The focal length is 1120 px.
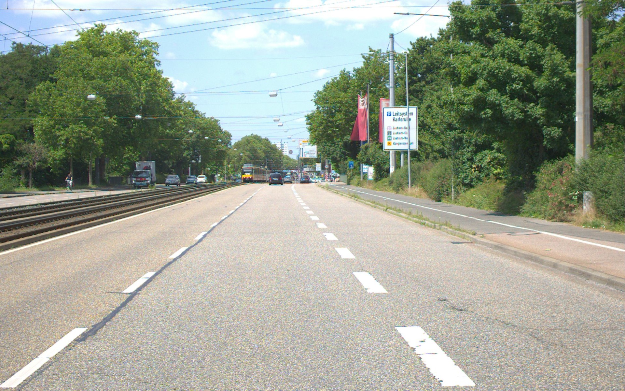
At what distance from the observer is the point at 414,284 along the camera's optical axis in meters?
15.1

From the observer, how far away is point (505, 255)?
69.4 feet

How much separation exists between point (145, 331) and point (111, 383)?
266 cm

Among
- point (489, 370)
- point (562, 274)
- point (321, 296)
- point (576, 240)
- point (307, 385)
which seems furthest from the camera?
point (576, 240)

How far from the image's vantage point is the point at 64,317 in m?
11.6

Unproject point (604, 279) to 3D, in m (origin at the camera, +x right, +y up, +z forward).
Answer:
(4.21, -1.25, 15.94)

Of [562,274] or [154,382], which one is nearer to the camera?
[154,382]

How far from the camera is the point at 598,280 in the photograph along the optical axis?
16.1 meters

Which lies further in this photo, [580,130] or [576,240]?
[580,130]

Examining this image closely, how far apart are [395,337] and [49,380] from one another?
3453 millimetres

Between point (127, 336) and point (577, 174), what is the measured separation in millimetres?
21080

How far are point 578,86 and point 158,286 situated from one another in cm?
2284

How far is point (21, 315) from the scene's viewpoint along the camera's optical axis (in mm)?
11837

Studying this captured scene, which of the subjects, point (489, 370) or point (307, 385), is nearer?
point (307, 385)

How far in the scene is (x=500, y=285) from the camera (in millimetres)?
15087

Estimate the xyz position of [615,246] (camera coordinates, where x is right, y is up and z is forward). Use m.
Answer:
(5.74, -1.02, 21.02)

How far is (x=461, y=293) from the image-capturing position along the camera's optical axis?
14100mm

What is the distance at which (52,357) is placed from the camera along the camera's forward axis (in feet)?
30.1

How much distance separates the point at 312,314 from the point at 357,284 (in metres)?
3.06

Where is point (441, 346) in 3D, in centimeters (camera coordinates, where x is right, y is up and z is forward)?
(114, -135, 973)

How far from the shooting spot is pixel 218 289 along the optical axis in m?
14.4

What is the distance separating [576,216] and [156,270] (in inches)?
608

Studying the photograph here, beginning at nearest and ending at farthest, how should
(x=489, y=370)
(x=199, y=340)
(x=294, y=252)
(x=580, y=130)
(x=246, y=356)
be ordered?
(x=489, y=370) → (x=246, y=356) → (x=199, y=340) → (x=294, y=252) → (x=580, y=130)
